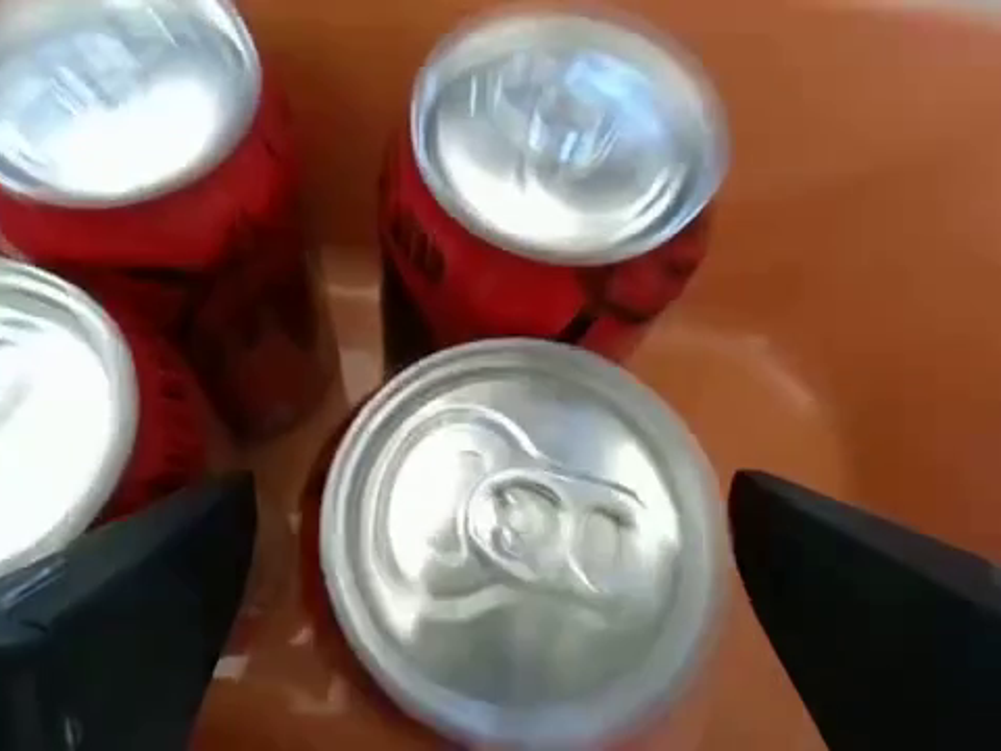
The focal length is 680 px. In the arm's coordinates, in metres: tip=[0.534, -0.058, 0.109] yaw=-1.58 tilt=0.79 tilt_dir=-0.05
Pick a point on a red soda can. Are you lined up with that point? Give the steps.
Red soda can: at (549, 184)
Going straight down, the gripper lands at: (471, 499)
Gap right in the picture ~ 0.014 m
Gap up in the picture ~ 0.052 m
Picture right, in the arm's axes = (cos(yaw), sin(yaw)) = (cos(-1.58), sin(-1.58)) = (-0.009, -1.000)
Picture up, in the arm's axes = (-sin(yaw), cos(yaw)) = (1.000, -0.009)
Move = gap right * picture right + gap up * picture up = 0.014 * (-0.009, -1.000) + 0.052 * (1.000, -0.009) = (0.052, -0.014) m
Goal = tip + move = (0.534, -0.058) + (0.052, -0.014) = (0.586, -0.072) m
Distance to move = sqrt(0.052**2 + (-0.014)**2) = 0.054 m
Lined up (within 0.02 m)? 0.054 >= 0.02, so no
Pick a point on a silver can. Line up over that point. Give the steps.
Silver can: at (524, 533)
Going straight down, the gripper lands at: (471, 499)
Gap right in the picture ~ 0.005 m
Gap up in the picture ~ -0.008 m
Picture right, in the arm's axes = (cos(yaw), sin(yaw)) = (cos(-1.58), sin(-1.58)) = (-0.009, -1.000)
Picture up, in the arm's axes = (-sin(yaw), cos(yaw)) = (1.000, -0.009)
Move = gap right * picture right + gap up * picture up = 0.005 * (-0.009, -1.000) + (-0.008) * (1.000, -0.009) = (-0.008, -0.005) m
Goal = tip + move = (0.534, -0.058) + (-0.008, -0.005) = (0.526, -0.063) m
Distance to move = sqrt((-0.008)**2 + (-0.005)**2) = 0.009 m
Lined up before the move (within 0.02 m)? 0.009 < 0.02, so yes
